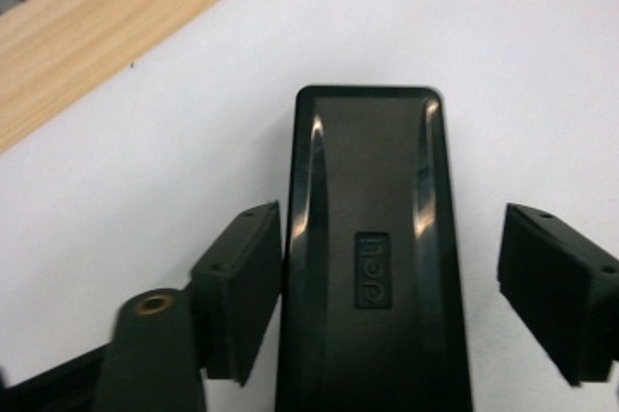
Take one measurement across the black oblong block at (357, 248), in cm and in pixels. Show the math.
Real size ≈ 4.7 cm
Edge pixels: (288, 248), (454, 248)
Size in pixels = 454 − 288 = 166 px
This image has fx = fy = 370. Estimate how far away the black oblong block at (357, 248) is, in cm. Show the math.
Distance = focal length × real size / size in pixels = 370 × 4.7 / 166 = 10.5 cm
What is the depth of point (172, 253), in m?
0.14
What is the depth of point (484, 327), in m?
0.13
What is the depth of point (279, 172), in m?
0.15
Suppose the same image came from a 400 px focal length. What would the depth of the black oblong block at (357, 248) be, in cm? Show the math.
Distance = focal length × real size / size in pixels = 400 × 4.7 / 166 = 11.3 cm
